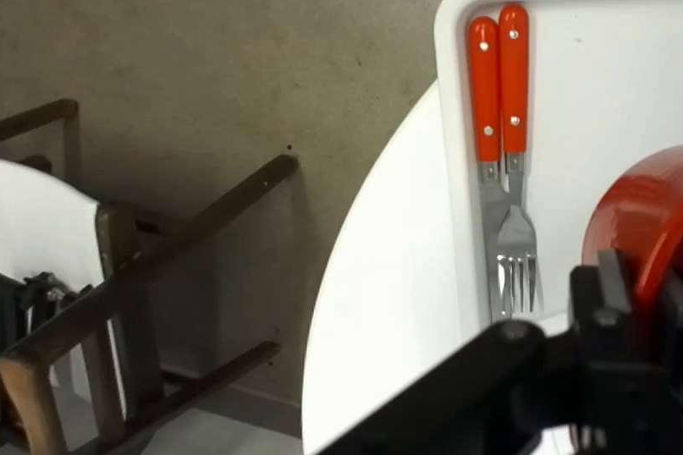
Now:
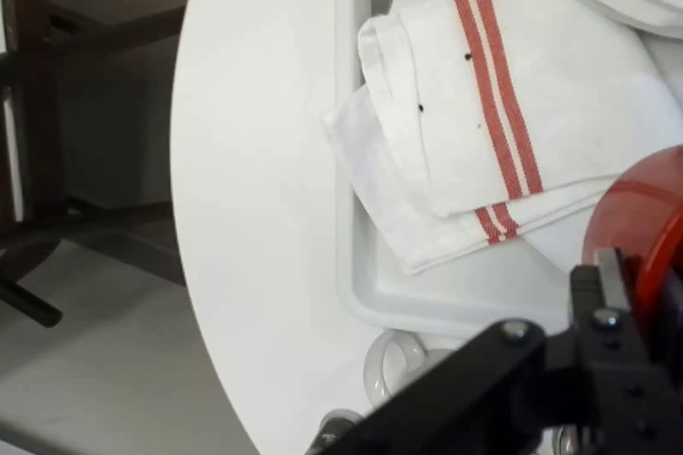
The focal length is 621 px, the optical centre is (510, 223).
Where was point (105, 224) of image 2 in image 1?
[198, 398]
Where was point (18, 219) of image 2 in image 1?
[124, 418]
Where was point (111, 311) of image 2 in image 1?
out of view
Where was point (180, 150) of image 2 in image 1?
[313, 439]
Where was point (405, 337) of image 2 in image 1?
out of view
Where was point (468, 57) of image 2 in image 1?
hidden
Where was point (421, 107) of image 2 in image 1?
hidden
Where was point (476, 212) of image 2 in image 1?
out of view
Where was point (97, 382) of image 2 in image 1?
out of view
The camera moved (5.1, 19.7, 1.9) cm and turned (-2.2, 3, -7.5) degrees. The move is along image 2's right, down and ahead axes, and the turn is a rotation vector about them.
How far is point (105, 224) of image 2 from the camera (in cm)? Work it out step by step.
Match in image 1: (198, 398)
Lens distortion: small
Without the rotation = (198, 398) rotated by (2.2, -3, 7.5) degrees = (140, 332)
Parallax in y = 332 - 224 = 108 px
Pixels from centre = 332 - 223 = 109 px
Depth = (focal length * move down - pixels from centre * move ahead) / parallax = (621 * 19.7 - 109 * 1.9) / 108 = (12233.7 - 207.1) / 108 = 12026.6 / 108 = 111.4 cm
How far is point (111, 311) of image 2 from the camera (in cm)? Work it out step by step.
Match in image 1: out of view, so can't triangulate
Estimated depth: about 123.7 cm
